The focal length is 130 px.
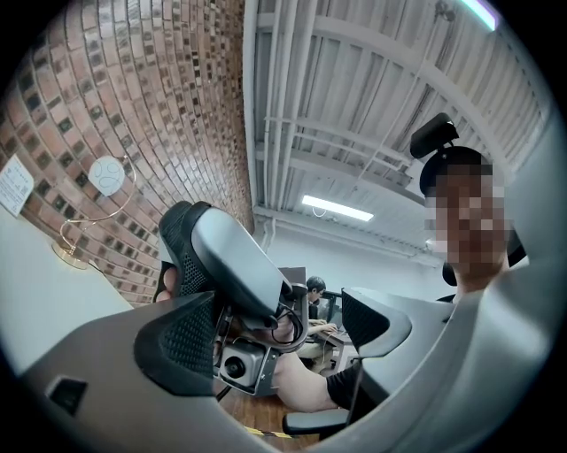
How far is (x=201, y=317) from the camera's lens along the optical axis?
0.065 meters

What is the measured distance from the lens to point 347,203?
8.556 feet

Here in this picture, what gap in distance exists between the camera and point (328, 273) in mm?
2855

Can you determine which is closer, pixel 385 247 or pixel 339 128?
pixel 339 128

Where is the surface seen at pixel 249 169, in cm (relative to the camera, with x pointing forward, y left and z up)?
(183.5, 44.4, 77.5)

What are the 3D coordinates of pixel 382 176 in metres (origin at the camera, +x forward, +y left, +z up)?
(1.889, -1.737, 0.791)

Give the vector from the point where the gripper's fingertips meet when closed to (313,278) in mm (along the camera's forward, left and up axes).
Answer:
(1258, -350, -550)

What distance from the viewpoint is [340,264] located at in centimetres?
297.4

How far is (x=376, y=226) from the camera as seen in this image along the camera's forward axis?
2.901 metres

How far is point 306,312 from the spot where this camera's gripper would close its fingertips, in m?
0.045

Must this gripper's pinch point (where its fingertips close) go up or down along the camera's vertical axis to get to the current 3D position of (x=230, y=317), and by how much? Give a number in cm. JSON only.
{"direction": "down", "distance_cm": 4.1}

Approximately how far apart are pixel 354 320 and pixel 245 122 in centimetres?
171.2

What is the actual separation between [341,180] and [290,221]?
1.313m

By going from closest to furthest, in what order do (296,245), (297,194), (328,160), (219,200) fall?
1. (219,200)
2. (328,160)
3. (297,194)
4. (296,245)

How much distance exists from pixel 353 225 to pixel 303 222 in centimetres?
132.4

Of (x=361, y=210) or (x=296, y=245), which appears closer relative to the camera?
(x=361, y=210)

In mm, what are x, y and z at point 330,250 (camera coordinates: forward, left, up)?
(3114, -1238, -686)

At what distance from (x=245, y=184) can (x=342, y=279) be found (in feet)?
9.441

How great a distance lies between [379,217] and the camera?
8.615 ft

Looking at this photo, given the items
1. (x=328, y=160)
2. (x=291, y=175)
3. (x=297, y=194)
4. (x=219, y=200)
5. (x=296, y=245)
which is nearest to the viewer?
(x=219, y=200)

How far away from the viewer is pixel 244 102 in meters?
1.047

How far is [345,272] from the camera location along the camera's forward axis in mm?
2900

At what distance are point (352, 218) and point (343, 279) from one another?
1.449 m

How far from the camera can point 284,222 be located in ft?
9.531

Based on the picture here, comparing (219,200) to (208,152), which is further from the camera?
(219,200)

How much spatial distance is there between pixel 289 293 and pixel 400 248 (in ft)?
14.487

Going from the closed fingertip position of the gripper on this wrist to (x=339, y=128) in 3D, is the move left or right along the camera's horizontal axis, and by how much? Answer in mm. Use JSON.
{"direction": "right", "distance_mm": 740}
